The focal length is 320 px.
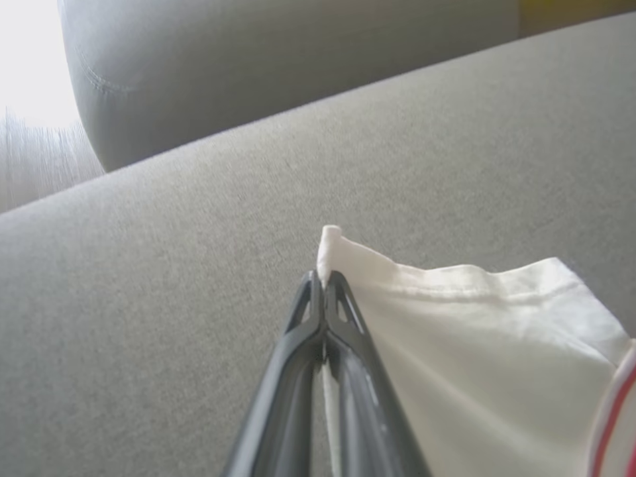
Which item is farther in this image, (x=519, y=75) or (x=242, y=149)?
(x=519, y=75)

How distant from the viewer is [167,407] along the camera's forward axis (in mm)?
129

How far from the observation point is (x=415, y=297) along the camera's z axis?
5.64 inches

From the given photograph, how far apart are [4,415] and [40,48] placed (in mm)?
1210

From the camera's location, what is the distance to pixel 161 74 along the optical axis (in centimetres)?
30.5

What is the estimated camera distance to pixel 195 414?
0.127 meters

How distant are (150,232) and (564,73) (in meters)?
0.306

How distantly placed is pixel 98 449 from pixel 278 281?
9.9 centimetres

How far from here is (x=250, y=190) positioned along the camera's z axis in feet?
0.614

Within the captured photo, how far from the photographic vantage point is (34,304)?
0.156 m

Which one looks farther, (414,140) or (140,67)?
(140,67)

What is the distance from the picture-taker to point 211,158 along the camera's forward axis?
204 millimetres

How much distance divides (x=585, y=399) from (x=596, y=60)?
26.6cm

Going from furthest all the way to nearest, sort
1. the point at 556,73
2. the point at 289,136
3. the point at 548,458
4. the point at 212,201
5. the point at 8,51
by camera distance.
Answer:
the point at 8,51 → the point at 556,73 → the point at 289,136 → the point at 212,201 → the point at 548,458

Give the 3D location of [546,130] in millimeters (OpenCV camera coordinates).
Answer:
(145, -69, 203)

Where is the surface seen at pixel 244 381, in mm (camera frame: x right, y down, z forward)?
(-31, 60, 132)

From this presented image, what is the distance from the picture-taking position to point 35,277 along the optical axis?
16.4cm

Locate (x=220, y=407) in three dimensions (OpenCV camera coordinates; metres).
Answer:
(-0.039, 0.069, 0.128)

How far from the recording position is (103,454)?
0.396ft

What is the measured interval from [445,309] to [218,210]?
127 mm

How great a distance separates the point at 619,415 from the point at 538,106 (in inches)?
7.49

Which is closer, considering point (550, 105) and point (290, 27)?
point (550, 105)

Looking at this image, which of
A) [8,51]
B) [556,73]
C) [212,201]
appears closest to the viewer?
[212,201]
